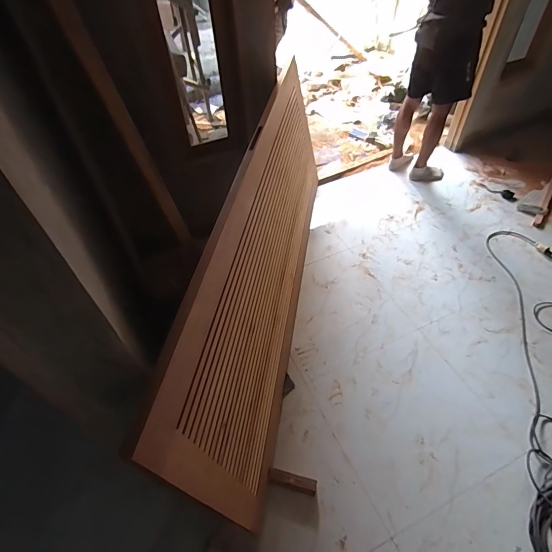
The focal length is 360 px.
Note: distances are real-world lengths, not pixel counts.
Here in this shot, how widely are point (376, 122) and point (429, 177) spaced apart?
0.693 metres

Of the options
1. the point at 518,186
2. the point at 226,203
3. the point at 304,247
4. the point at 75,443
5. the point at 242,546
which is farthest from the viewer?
the point at 518,186

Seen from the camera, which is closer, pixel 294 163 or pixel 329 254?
pixel 294 163

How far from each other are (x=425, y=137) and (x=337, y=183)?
0.545 m

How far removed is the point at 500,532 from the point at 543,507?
0.159 metres

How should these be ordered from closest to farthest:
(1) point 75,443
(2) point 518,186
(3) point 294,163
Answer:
1. (1) point 75,443
2. (3) point 294,163
3. (2) point 518,186

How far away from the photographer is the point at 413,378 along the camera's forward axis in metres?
1.451

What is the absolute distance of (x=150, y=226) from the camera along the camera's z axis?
1.496m

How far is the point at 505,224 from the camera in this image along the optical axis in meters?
1.939

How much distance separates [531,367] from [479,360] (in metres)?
0.193

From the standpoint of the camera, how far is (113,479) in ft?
4.279

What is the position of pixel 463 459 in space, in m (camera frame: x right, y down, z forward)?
(0.651, 0.636, 1.258)

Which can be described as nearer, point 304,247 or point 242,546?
point 242,546

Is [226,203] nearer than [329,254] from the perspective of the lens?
Yes

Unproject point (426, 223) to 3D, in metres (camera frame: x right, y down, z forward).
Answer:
(0.828, -0.290, 1.999)

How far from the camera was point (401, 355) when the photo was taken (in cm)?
151.8

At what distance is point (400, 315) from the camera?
1641 millimetres

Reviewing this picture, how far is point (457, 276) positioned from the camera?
176.0 centimetres

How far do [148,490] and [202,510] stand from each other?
21.9cm

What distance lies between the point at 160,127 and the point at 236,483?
1.435 m

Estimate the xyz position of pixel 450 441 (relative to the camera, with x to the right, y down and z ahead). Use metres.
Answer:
(0.622, 0.590, 1.296)

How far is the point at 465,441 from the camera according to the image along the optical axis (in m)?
1.292

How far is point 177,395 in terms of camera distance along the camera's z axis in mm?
782
